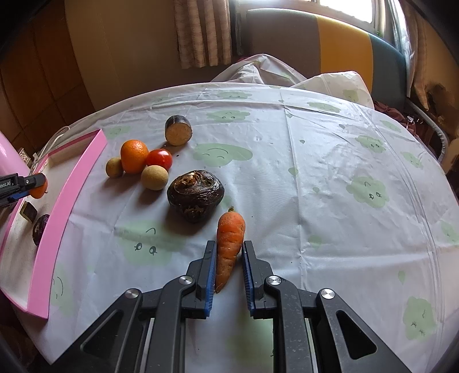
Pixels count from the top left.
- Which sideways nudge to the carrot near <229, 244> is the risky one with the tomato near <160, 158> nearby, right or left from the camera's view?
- Left.
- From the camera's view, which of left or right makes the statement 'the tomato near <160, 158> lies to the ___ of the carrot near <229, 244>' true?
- Left.
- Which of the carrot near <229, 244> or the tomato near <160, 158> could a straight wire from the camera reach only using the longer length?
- The tomato.
